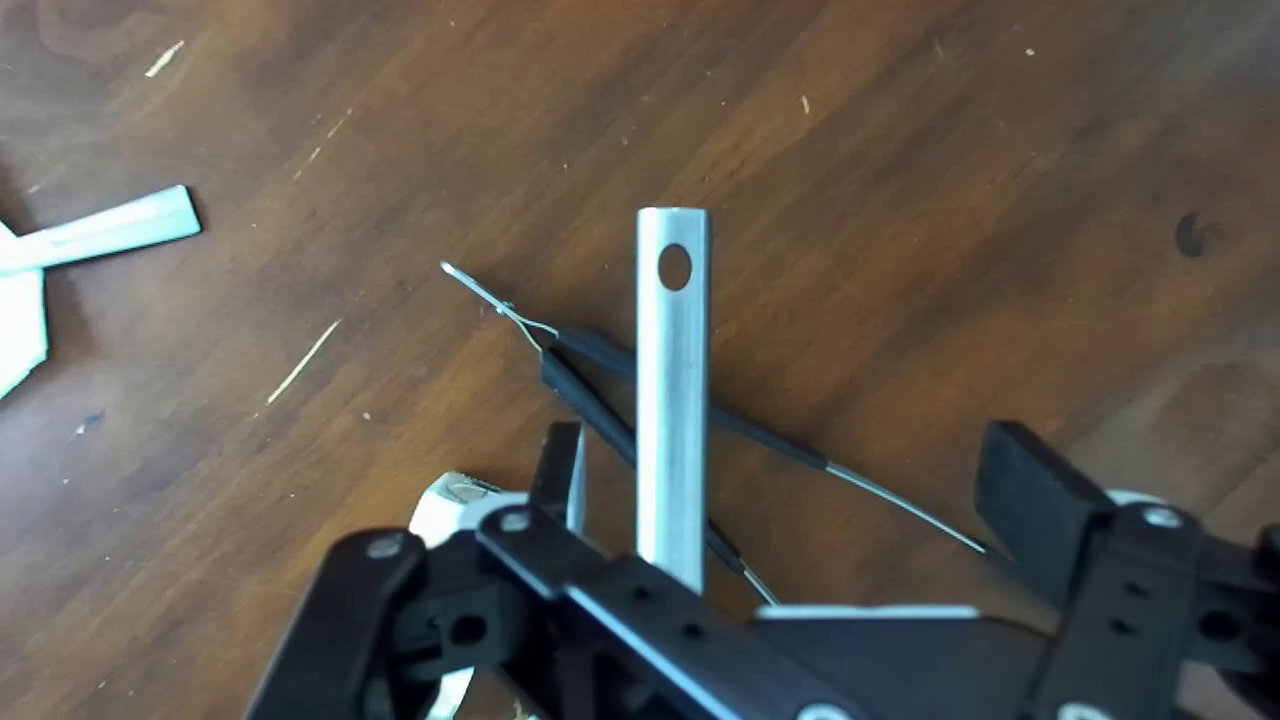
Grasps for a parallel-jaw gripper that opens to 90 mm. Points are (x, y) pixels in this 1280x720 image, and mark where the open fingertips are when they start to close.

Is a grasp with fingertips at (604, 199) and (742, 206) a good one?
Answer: No

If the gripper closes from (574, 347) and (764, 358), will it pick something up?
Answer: Yes

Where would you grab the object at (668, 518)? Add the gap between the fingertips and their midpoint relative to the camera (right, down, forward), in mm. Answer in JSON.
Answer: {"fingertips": [[607, 388], [732, 387]], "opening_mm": 44, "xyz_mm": [9, 8, 258]}

